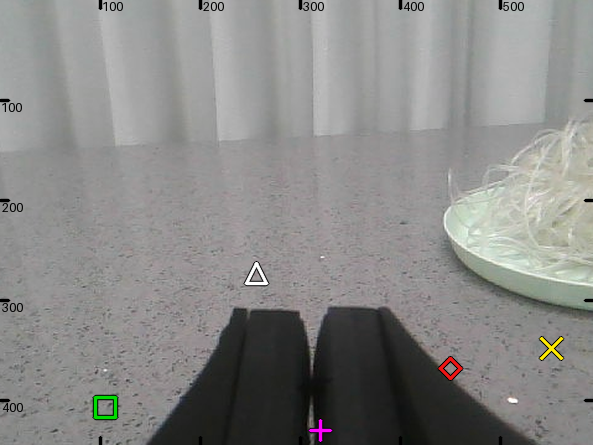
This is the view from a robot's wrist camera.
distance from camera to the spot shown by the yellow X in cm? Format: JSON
{"value_cm": 29.5}

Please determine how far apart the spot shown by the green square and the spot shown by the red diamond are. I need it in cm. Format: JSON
{"value_cm": 15.7}

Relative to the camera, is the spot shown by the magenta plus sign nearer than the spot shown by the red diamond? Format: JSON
{"value": true}

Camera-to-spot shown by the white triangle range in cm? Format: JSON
{"value_cm": 39.9}

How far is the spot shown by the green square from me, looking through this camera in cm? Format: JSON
{"value_cm": 27.7}

